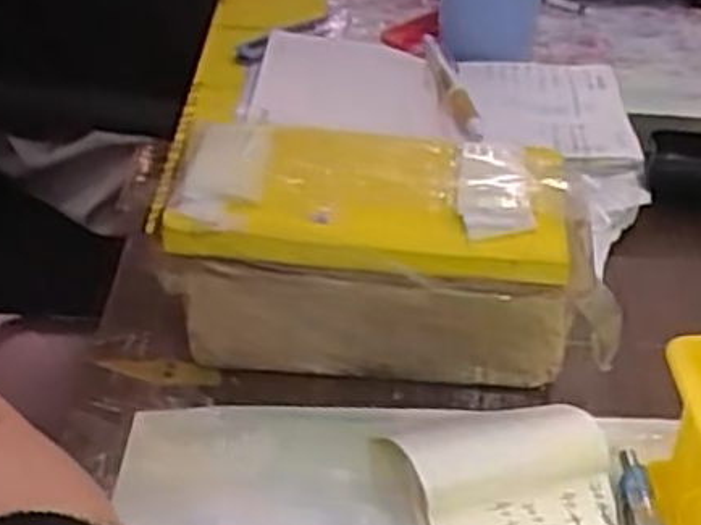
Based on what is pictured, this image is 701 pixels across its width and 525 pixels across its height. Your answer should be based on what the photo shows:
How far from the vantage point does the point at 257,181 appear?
400 millimetres

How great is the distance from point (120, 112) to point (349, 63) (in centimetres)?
18.5

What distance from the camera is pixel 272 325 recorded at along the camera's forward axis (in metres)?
0.422

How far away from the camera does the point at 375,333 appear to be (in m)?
0.421

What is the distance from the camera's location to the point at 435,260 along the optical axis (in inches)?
14.71

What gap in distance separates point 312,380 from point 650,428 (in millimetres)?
149

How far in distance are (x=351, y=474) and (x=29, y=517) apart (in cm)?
17.1

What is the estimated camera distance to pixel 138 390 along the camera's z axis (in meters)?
0.430

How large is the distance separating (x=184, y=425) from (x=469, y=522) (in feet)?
0.422

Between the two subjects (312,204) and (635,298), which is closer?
(312,204)

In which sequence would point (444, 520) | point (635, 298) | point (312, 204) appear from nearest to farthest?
point (444, 520), point (312, 204), point (635, 298)

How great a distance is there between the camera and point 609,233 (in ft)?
1.742

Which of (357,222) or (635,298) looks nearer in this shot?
(357,222)

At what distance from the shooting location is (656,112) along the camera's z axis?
675mm

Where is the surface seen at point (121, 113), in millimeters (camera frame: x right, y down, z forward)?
(-170, -110, 753)

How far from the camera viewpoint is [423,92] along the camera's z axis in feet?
2.193

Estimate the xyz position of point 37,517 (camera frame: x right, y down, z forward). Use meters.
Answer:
(-0.078, 0.063, 0.245)

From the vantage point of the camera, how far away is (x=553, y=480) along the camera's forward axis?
376mm

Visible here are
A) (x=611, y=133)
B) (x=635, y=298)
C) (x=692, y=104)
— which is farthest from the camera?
(x=692, y=104)

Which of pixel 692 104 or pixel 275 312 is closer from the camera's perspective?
pixel 275 312

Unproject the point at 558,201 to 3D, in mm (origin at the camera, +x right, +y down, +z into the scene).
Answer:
(83, -25, 396)

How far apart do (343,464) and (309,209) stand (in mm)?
104

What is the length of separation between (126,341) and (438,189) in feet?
0.540
